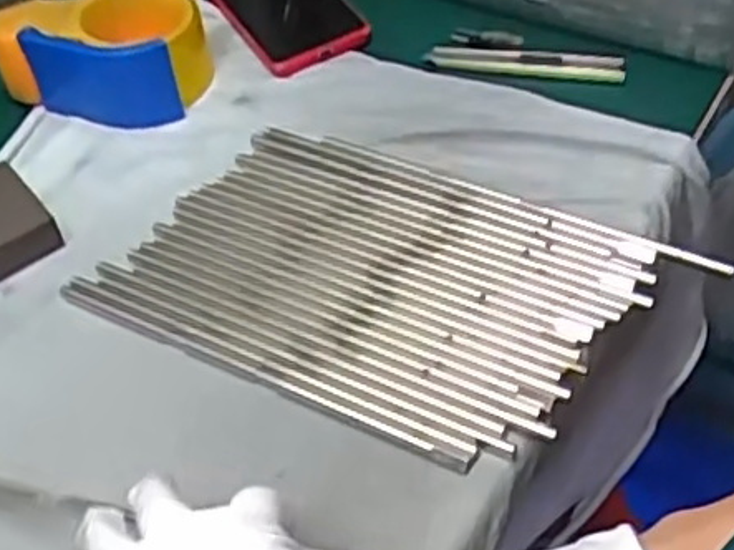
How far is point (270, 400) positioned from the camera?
0.505 meters

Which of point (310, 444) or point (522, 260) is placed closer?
point (310, 444)

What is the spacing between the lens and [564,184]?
58.0 centimetres

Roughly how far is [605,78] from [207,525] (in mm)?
402

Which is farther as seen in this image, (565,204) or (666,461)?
(666,461)

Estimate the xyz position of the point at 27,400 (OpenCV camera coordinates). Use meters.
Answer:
(-0.175, 0.064, 0.517)

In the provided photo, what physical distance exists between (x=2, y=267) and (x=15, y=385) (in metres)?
0.088

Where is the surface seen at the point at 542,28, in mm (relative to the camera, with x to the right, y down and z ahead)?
(115, -161, 676)

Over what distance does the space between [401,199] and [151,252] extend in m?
0.148

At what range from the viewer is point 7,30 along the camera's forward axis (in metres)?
0.640

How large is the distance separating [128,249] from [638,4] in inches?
13.61

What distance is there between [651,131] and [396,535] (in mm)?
291

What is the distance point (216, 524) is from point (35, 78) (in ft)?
1.285

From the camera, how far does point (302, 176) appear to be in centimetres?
61.2

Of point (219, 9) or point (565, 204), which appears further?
point (219, 9)

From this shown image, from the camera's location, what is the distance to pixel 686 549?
397 mm

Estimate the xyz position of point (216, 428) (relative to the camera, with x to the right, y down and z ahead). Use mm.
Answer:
(-75, 76, 500)

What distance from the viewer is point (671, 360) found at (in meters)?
0.625

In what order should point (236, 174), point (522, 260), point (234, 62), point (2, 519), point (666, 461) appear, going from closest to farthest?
1. point (2, 519)
2. point (522, 260)
3. point (236, 174)
4. point (234, 62)
5. point (666, 461)

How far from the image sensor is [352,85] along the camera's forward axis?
660 millimetres

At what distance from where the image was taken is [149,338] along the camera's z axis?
540 millimetres

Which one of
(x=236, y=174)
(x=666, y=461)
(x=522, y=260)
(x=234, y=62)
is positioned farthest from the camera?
(x=666, y=461)

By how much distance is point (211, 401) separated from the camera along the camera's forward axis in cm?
51.2
